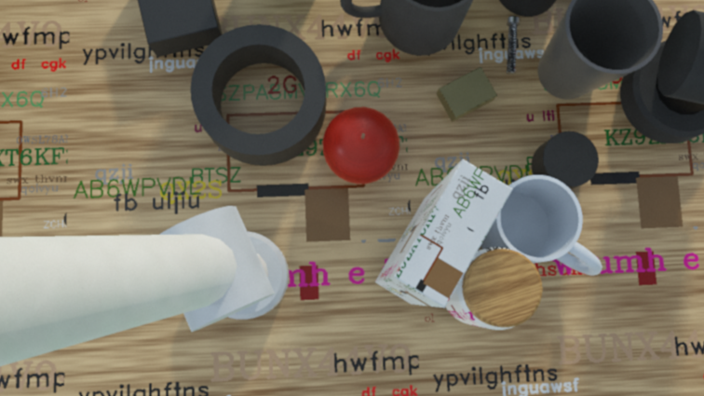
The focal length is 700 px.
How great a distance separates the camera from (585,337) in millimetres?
602

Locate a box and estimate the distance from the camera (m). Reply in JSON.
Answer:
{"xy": [175, 6], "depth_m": 0.595}

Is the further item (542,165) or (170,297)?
(542,165)

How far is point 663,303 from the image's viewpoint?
0.61m

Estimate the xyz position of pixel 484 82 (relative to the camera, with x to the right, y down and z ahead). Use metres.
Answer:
(0.117, -0.102, 0.613)

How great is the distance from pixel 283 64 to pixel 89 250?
38.1 centimetres

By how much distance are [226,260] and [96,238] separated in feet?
0.38

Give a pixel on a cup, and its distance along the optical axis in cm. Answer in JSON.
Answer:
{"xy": [602, 36], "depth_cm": 59.9}

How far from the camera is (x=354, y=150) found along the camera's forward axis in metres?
0.56

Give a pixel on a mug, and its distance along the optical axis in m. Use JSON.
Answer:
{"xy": [542, 225], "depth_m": 0.610}

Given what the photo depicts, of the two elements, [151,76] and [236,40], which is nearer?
[236,40]

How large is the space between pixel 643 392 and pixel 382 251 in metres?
0.26

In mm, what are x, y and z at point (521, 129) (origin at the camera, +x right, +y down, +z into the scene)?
(152, -62, 626)

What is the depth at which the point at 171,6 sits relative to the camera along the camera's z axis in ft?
1.95

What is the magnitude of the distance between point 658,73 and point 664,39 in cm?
9.2

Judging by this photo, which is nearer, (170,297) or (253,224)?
(170,297)

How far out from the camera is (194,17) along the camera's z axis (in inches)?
23.39

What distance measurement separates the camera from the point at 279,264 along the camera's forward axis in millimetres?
568

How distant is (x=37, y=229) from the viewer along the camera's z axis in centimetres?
60.0

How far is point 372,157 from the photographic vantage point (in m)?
0.56
